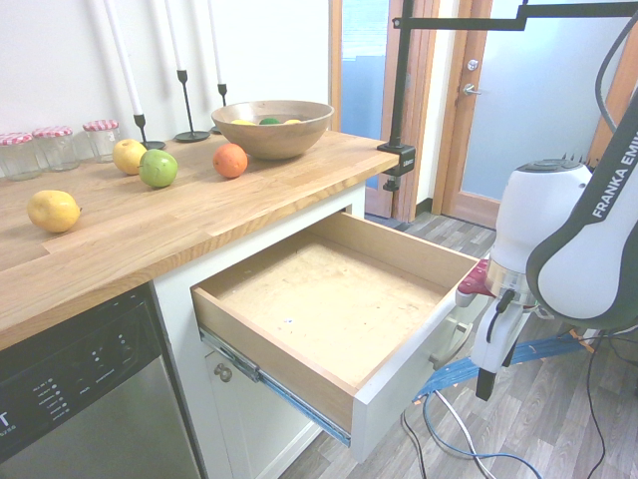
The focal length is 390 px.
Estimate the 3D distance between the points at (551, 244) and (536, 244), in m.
0.088
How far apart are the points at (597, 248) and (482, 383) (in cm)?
29.3
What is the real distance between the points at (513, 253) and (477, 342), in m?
0.120
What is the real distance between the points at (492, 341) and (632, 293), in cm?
17.3
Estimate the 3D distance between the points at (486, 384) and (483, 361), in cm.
8.9
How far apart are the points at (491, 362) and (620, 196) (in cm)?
24.9
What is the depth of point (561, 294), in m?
0.370
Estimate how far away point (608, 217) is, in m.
0.338
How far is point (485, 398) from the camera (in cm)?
57.3
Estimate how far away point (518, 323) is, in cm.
52.5
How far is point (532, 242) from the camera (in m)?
0.462
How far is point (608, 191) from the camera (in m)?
0.335
